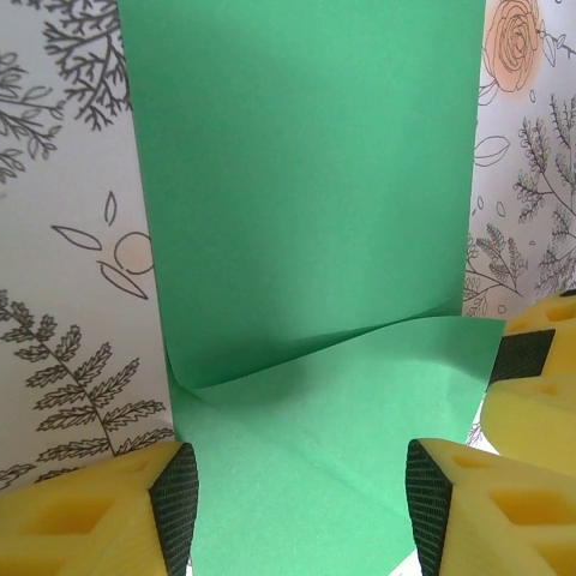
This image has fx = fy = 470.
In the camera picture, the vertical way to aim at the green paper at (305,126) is up.
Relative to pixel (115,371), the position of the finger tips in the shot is lower.
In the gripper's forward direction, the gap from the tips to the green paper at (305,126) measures 3 cm.
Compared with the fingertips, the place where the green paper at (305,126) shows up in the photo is higher.
